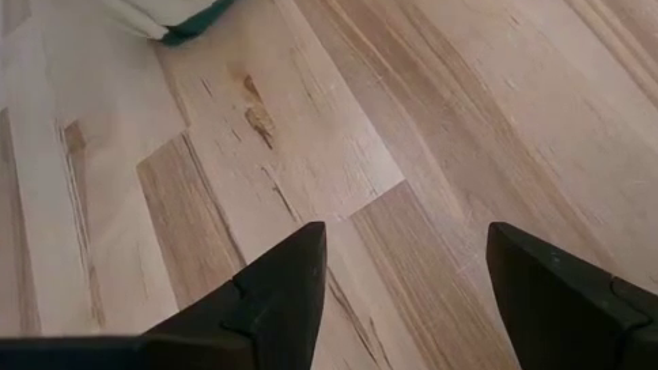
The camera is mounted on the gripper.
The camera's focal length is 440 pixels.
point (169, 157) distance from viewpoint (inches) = 10.4
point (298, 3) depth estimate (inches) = 10.0
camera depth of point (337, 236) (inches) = 8.1
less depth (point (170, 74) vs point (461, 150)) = point (461, 150)
